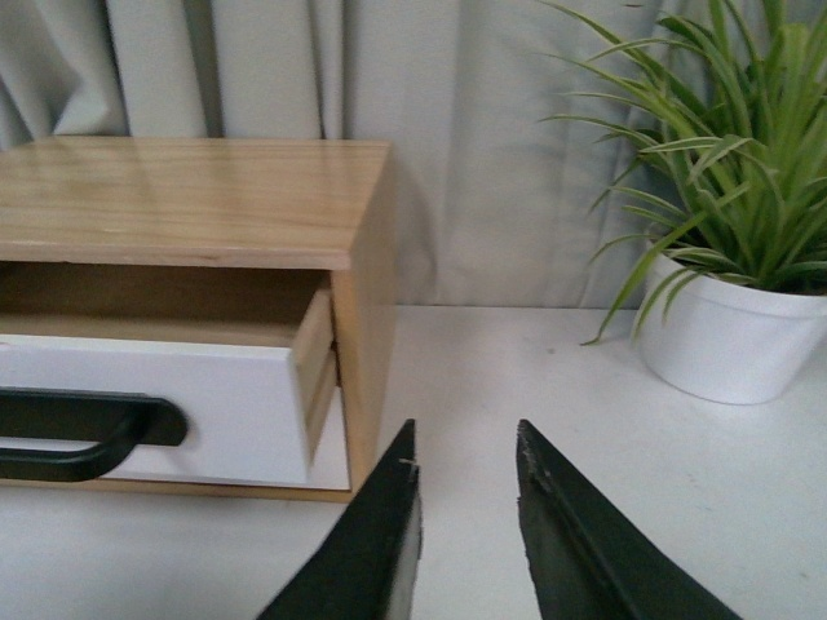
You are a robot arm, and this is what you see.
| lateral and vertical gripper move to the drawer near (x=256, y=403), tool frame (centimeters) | 8 left; 8 down |
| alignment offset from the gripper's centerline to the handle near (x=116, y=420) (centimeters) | 14 left; 9 down |
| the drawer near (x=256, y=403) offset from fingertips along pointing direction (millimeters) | 101 |
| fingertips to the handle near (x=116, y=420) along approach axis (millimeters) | 99 |
